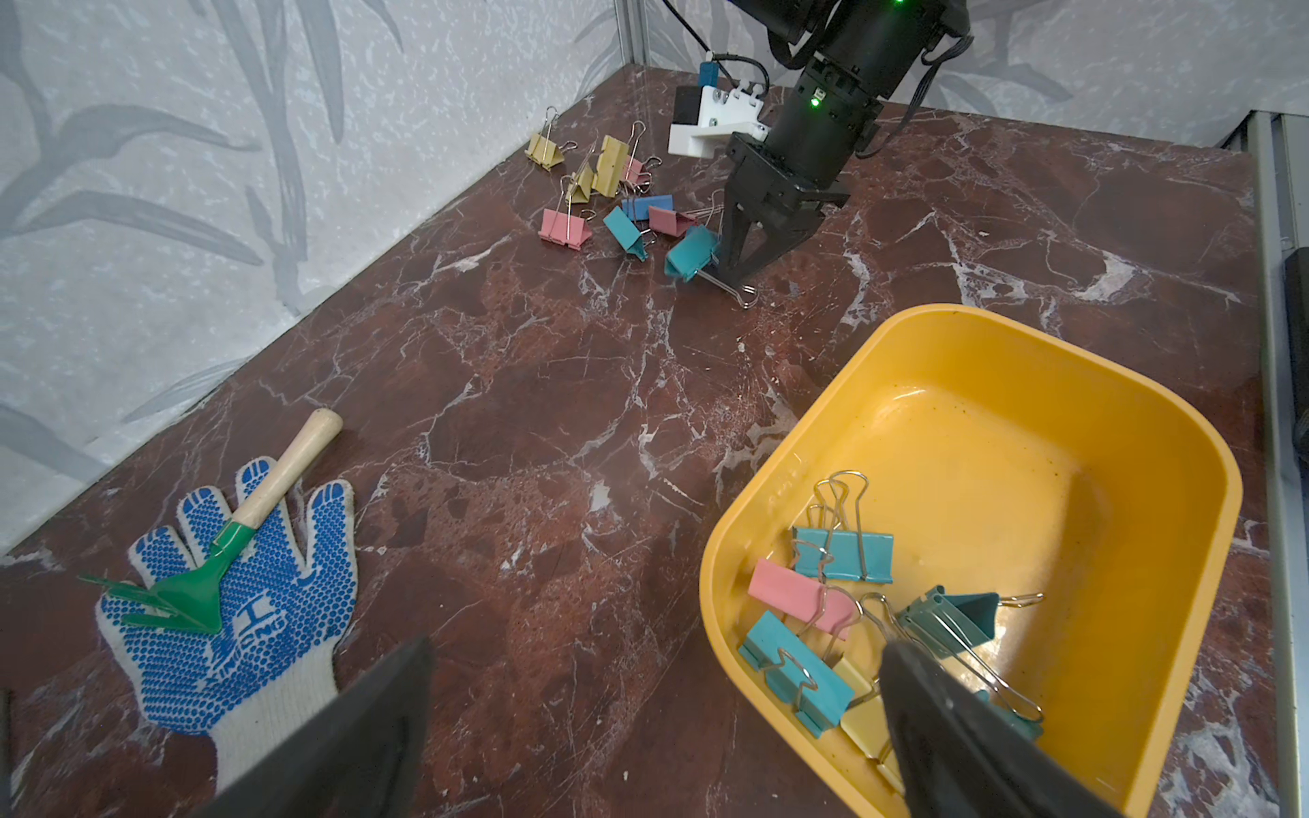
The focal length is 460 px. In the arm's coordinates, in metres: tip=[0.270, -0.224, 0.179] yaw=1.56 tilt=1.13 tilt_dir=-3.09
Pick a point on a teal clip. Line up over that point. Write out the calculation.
Teal clip: pixel (690, 253)
Going straight down, the gripper lands at: (696, 733)
Offset right in the image ≈ 0.019 m
Offset up in the image ≈ 0.319 m
Image right, in the arm's axes = (cos(yaw), sin(yaw)) = (cos(1.56), sin(1.56)) = (0.011, 1.000)
Image up, in the arm's axes = (-sin(yaw), cos(yaw)) = (-1.000, 0.011)
Move = offset right × image right + offset up × image up = 0.019 × (0.011, 1.000) + 0.319 × (-1.000, 0.011) = (-0.319, 0.023) m
Goal = tip + move = (0.270, -0.224) + (-0.319, 0.023) = (-0.049, -0.201) m
Distance to move = √((-0.319)² + 0.023²) = 0.320 m
Lined up before moving (within 0.02 m)? 0.320 ≥ 0.02, so no
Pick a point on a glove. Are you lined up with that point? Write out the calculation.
Glove: pixel (234, 602)
Going straight down, the gripper lands at: (696, 733)
Offset right in the image ≈ -0.288 m
Offset up in the image ≈ 0.068 m
Image right, in the arm's axes = (cos(yaw), sin(yaw)) = (cos(1.56), sin(1.56)) = (0.011, 1.000)
Image up, in the arm's axes = (-sin(yaw), cos(yaw)) = (-1.000, 0.011)
Move = offset right × image right + offset up × image up = -0.288 × (0.011, 1.000) + 0.068 × (-1.000, 0.011) = (-0.071, -0.287) m
Goal = tip + move = (0.270, -0.224) + (-0.071, -0.287) = (0.199, -0.511) m
Distance to move = √((-0.071)² + (-0.287)²) = 0.296 m
Lined up (within 0.02 m)? 0.296 ≥ 0.02, so no
